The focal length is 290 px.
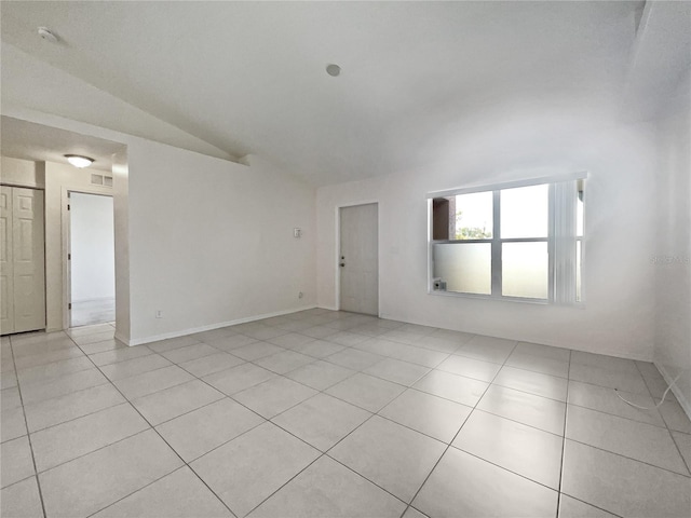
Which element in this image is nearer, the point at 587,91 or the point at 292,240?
the point at 587,91

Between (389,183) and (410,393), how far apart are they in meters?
3.59

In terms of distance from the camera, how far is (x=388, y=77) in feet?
9.70

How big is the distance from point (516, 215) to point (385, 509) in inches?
146

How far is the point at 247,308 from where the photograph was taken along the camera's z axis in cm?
499

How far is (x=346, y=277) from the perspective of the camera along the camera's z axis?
5.87 metres

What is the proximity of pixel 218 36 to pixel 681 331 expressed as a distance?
489cm

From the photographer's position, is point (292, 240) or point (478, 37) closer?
point (478, 37)

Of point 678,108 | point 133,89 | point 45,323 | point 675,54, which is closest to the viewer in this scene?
point 675,54

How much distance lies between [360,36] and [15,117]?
3731 millimetres

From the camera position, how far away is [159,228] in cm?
395

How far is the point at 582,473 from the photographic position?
153 centimetres

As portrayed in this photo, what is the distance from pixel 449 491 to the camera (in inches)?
56.0

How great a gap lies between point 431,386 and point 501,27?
3.02 metres

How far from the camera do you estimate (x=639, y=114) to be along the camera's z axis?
2.91 metres

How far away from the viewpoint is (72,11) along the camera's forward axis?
268 centimetres

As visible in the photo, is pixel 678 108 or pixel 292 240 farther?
pixel 292 240

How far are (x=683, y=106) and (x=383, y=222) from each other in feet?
11.6

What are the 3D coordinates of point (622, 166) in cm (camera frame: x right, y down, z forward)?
(301, -100, 311)

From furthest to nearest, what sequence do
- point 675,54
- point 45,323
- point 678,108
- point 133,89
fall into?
point 45,323, point 133,89, point 678,108, point 675,54

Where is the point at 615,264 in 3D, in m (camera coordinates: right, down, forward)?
(2.99, 0.07, 3.16)

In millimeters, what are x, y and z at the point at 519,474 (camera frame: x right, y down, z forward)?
(935, 1155, 1534)

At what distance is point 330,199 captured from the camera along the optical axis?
595 centimetres
